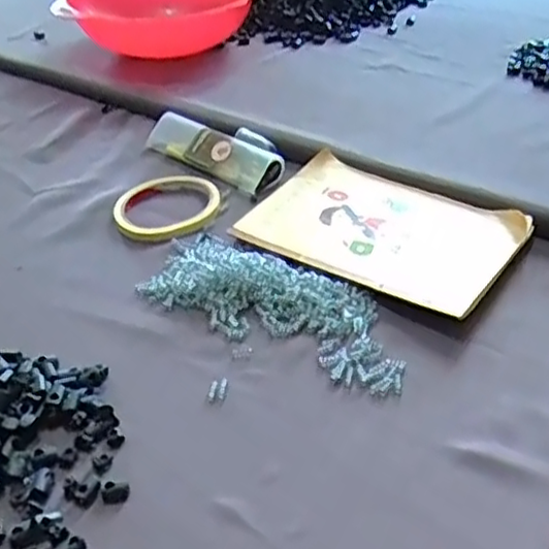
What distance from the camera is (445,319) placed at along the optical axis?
1.593ft

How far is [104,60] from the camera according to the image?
89.5cm

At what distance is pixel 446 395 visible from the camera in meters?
0.445

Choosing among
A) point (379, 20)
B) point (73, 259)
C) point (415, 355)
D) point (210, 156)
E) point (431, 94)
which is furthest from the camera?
point (379, 20)

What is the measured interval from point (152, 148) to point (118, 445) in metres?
0.394

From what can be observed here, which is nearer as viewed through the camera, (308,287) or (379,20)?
(308,287)

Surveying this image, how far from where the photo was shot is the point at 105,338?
50.2 cm

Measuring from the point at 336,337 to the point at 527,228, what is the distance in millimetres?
195

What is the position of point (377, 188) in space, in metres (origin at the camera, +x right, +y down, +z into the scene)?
(0.092, -0.078, 0.626)

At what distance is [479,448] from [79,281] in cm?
32.6

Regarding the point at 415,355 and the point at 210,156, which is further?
the point at 210,156

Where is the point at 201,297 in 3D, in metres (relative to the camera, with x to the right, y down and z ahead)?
(-0.053, 0.017, 0.521)

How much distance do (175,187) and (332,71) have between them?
299 millimetres

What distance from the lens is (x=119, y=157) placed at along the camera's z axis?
0.727m

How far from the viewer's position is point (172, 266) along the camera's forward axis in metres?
0.555

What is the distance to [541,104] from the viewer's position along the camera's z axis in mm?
751

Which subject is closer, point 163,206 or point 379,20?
point 163,206

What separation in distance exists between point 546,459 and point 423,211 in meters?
0.253

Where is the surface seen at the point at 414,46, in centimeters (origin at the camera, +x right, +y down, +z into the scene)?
(18.4, -29.9, 90.4)

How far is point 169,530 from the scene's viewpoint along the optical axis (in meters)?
0.376

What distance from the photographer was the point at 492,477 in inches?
15.45

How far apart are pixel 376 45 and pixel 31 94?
0.443 metres

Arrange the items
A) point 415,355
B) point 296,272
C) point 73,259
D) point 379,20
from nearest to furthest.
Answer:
point 415,355 < point 296,272 < point 73,259 < point 379,20
